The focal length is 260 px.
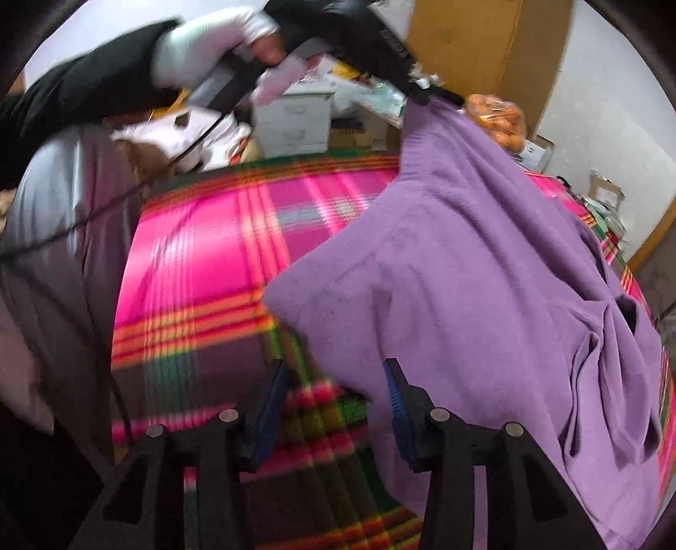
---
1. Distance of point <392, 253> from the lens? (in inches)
Approximately 6.6 in.
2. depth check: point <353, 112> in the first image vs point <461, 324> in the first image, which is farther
Point <353, 112> in the first image.
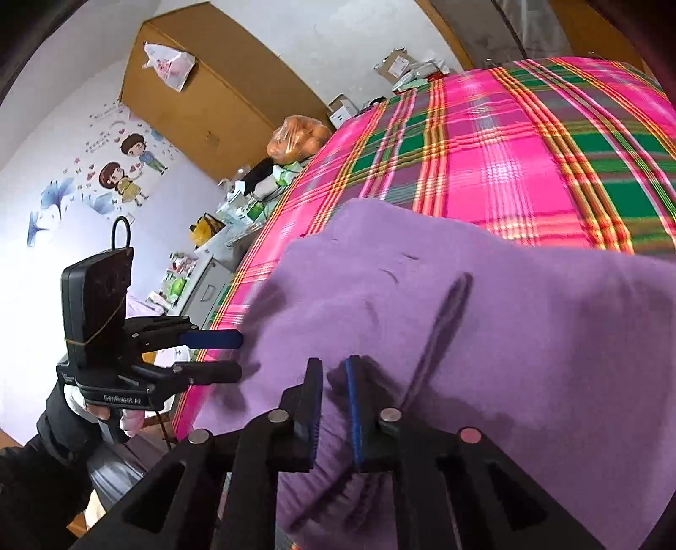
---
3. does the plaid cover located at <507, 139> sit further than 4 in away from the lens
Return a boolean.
True
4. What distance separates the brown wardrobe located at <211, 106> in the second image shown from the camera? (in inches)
Approximately 41.9 in.
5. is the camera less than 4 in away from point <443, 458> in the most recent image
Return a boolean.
True
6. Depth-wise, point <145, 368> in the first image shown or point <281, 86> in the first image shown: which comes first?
Point <145, 368> in the first image shown.
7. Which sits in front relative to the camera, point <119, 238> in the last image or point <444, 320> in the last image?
Point <444, 320> in the last image.
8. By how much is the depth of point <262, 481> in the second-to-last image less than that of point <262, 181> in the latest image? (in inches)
39.1 in.
